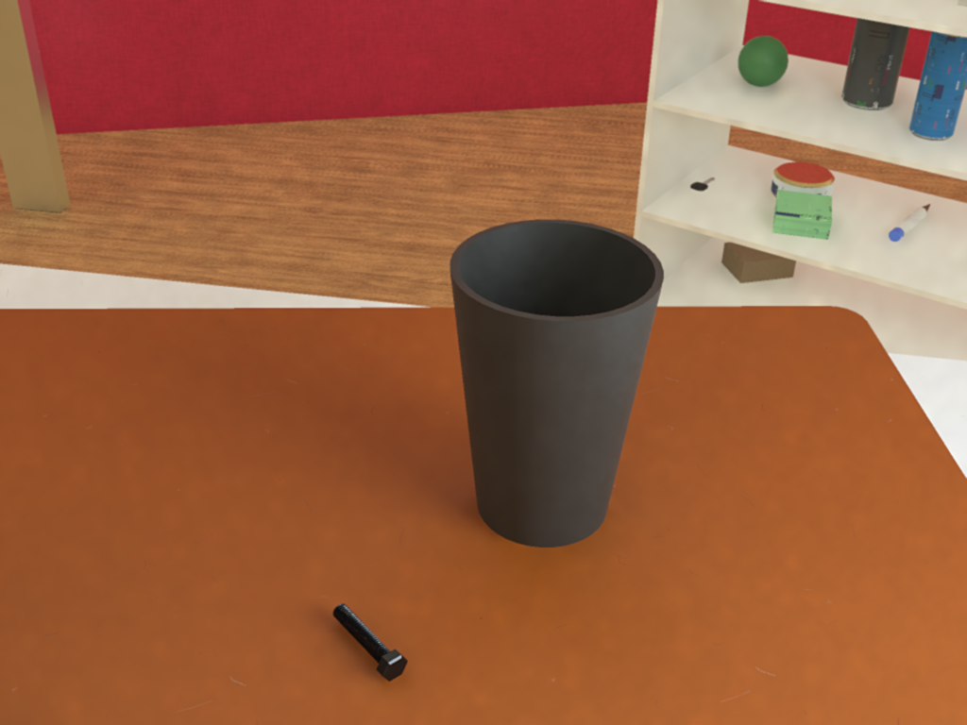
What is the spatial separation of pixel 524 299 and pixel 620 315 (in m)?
0.076

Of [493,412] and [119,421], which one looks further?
[119,421]

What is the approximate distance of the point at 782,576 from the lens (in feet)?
1.403

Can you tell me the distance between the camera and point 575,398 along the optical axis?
391mm

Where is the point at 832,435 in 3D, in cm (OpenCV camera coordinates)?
(15.8, 3.3, 50.4)

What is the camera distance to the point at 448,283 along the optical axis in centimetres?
204.4

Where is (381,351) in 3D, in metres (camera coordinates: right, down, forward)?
(-0.051, -0.005, 0.556)

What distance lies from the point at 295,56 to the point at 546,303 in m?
2.329

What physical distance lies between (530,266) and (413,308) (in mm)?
165

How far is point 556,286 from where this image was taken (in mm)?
442

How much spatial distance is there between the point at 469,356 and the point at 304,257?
5.782 ft

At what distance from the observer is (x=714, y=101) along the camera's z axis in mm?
1473

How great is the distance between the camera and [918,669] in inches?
15.35

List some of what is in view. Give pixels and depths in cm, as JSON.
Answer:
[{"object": "cup", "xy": [551, 369], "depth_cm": 38.2}]

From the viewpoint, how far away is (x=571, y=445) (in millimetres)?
405

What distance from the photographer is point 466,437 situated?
498 millimetres

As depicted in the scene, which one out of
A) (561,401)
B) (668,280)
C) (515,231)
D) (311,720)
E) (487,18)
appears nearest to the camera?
(311,720)

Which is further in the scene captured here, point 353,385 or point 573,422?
point 353,385
